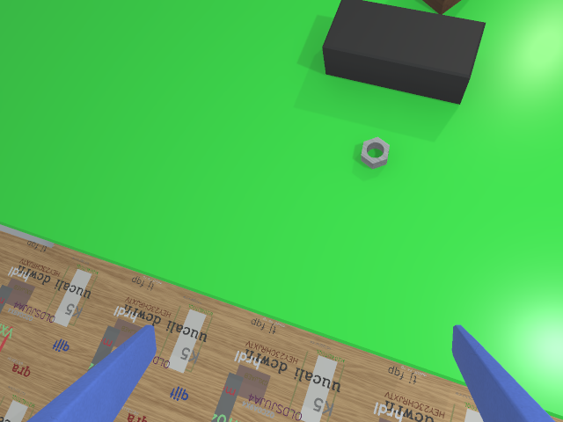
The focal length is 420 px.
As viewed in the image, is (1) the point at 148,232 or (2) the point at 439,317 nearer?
(2) the point at 439,317

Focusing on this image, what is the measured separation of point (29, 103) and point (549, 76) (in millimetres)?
437

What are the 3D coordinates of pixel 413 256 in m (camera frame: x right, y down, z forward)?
(0.091, 0.031, 0.286)

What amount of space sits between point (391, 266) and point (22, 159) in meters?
0.32

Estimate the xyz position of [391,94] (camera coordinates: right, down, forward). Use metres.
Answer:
(0.087, -0.093, 0.330)

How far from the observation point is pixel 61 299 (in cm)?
107.0

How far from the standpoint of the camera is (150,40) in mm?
392

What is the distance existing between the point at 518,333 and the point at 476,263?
50mm

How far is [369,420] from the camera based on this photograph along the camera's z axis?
85.4 centimetres

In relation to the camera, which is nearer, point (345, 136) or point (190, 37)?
point (345, 136)

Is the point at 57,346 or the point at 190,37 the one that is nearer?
the point at 190,37

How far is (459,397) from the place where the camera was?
0.83 meters

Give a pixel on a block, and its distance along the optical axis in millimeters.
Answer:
[402, 49], 299 millimeters

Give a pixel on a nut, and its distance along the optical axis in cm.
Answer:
[378, 145], 31.1 cm

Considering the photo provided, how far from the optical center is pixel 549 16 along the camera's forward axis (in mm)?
326

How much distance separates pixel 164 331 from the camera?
3.268 feet

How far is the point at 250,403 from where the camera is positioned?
2.982 ft

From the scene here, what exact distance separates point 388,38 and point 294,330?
2.457ft

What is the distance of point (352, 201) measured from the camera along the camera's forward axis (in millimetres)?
307
